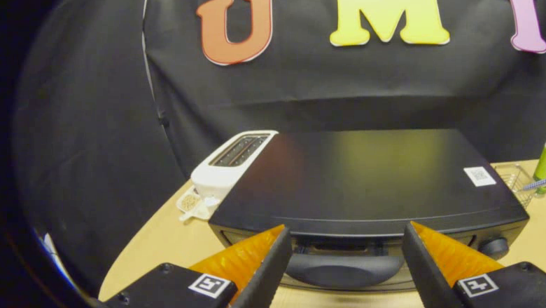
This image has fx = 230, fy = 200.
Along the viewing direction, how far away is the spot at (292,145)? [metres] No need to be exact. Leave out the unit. 0.35
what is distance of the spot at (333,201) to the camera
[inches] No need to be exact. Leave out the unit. 8
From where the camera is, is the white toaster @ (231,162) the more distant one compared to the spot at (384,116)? No
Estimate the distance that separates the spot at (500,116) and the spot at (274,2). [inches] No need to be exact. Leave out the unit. 34
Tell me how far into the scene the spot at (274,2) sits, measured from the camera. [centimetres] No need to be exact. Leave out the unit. 58
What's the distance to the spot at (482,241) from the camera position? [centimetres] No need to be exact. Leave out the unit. 12
